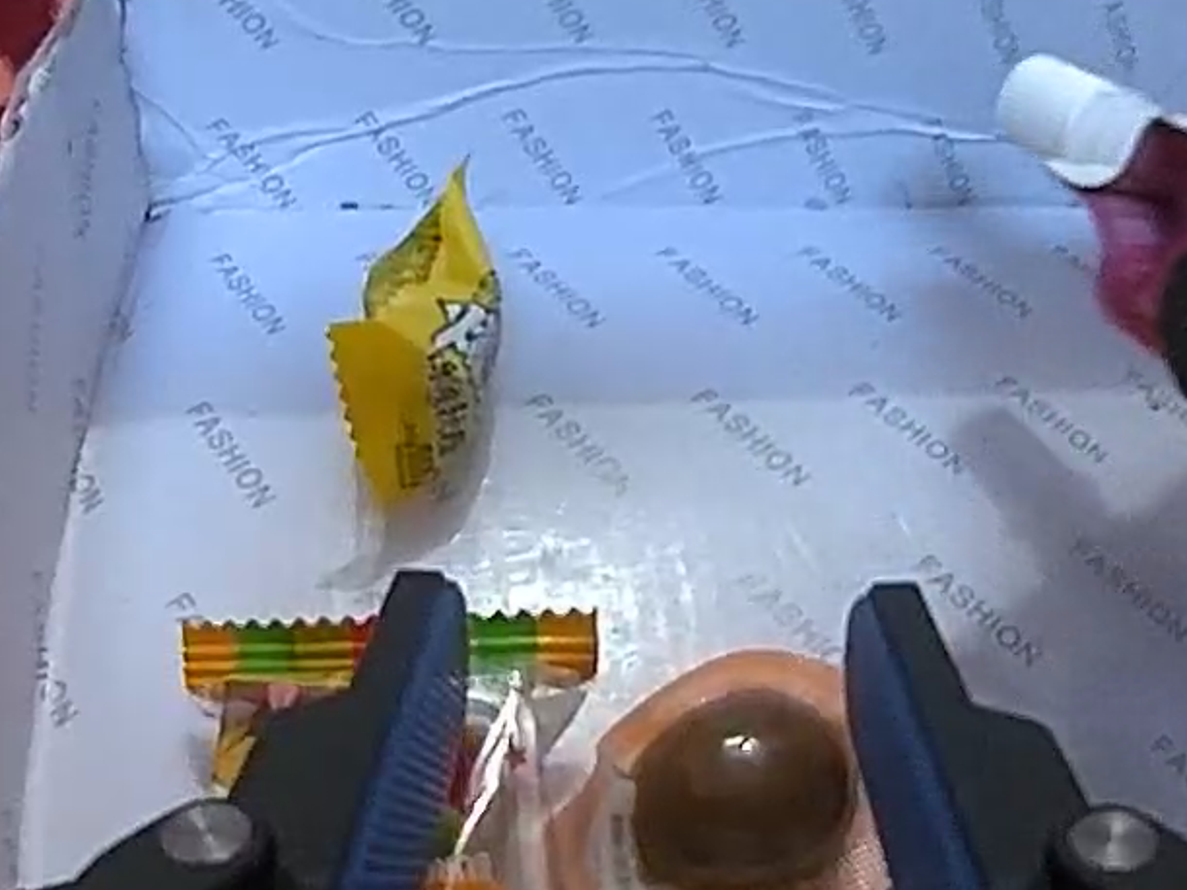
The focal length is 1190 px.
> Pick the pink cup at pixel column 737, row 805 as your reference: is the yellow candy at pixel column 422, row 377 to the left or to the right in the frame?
left
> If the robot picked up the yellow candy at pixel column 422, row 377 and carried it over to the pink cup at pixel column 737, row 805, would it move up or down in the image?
down
